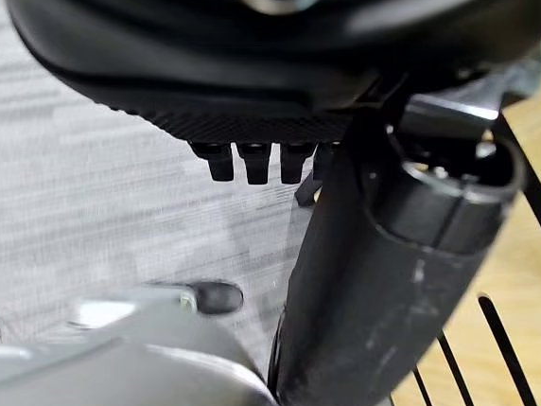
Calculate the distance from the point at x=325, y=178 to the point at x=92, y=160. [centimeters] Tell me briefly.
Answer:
About 69.6 centimeters apart.
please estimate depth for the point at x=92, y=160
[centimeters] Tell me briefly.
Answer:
It's about 63.3 centimeters away.
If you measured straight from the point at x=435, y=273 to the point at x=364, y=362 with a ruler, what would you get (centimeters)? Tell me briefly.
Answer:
~2.9 centimeters
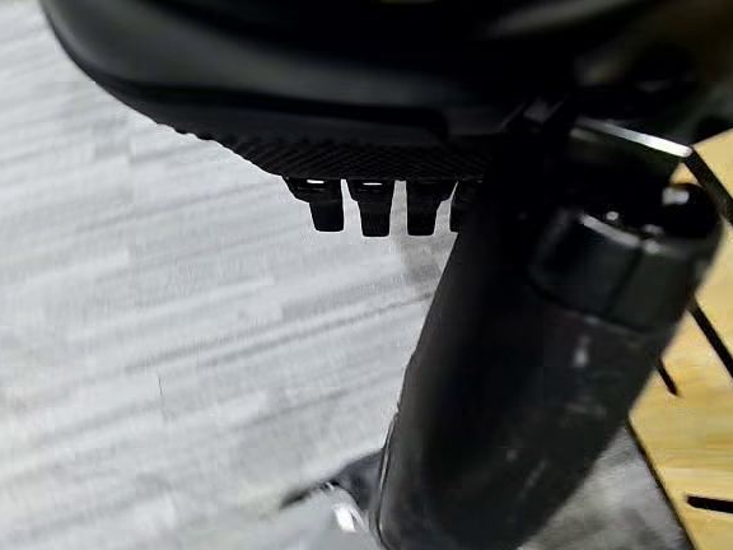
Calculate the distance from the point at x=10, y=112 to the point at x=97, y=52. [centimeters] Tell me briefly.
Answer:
About 120.0 centimeters apart.
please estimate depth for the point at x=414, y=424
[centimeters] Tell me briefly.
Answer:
It's about 7.2 centimeters away.
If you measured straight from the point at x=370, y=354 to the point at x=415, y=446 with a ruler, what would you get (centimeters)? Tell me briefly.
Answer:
~58.2 centimeters
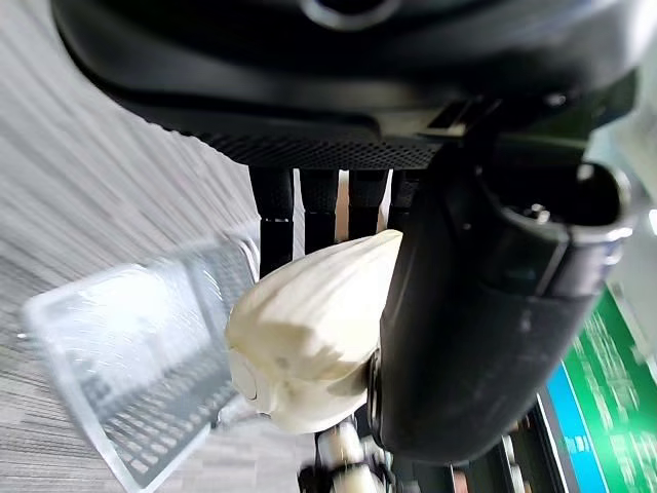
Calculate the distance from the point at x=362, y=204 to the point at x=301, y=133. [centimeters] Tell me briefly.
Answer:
About 7.8 centimeters apart.
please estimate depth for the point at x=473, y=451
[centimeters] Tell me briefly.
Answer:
It's about 7.4 centimeters away.
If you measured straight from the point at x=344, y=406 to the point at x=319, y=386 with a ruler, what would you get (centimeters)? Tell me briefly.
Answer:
~1.3 centimeters
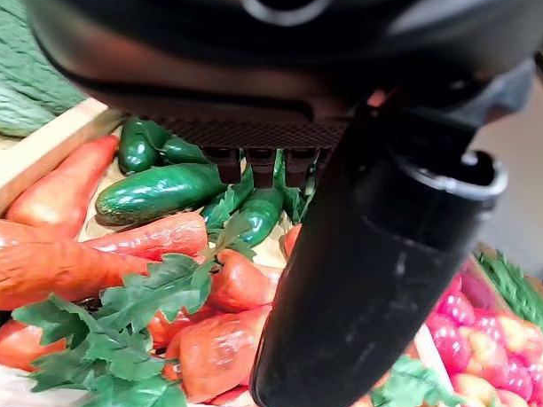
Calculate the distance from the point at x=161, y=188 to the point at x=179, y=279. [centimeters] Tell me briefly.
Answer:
About 11.3 centimeters apart.
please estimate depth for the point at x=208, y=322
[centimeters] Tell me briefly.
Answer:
It's about 15.1 centimeters away.
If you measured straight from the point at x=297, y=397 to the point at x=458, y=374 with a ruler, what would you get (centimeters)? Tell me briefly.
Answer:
~30.9 centimeters
